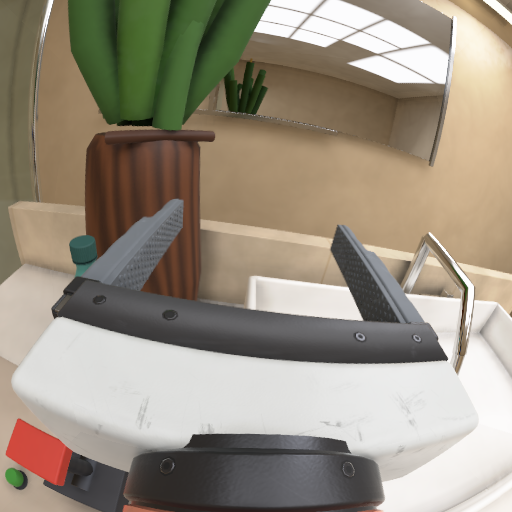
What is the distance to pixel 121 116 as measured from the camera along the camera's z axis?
0.27 m

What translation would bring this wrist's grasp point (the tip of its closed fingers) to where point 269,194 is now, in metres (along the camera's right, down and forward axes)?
(0.069, -0.305, 1.160)

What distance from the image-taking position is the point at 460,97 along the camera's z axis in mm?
1010

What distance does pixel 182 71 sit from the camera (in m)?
0.24

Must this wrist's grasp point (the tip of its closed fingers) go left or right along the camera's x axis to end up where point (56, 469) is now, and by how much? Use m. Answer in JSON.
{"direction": "left", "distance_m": 0.146}

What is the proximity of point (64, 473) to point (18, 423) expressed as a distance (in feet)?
0.18

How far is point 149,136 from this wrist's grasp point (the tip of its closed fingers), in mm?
187

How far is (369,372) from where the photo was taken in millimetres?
61

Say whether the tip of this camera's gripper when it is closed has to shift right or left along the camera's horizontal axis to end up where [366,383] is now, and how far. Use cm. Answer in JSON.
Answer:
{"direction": "right", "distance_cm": 2.6}

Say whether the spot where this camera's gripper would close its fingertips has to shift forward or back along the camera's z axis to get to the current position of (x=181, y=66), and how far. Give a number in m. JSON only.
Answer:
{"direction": "forward", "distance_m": 0.033}

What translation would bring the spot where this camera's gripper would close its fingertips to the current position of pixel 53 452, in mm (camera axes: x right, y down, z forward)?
(-152, 170, -97)

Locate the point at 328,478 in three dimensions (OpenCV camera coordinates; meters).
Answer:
(0.012, 0.037, 0.031)

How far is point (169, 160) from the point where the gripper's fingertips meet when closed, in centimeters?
17.2

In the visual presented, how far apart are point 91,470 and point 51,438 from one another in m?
0.10

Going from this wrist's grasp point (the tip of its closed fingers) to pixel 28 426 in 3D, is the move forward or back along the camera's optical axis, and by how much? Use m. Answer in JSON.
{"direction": "back", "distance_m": 0.091}

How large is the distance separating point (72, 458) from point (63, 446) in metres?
0.06

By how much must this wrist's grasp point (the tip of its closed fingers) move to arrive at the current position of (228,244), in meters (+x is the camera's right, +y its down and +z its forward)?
(-0.057, 0.003, 0.299)

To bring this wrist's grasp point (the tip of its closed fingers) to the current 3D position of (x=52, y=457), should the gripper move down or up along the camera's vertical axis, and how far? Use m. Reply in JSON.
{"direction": "down", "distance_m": 0.173}

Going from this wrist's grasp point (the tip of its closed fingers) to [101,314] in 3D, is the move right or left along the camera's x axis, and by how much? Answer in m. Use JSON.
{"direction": "left", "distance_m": 0.048}

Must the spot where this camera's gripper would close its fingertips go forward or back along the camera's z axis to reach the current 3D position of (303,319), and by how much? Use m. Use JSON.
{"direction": "back", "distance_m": 0.127}
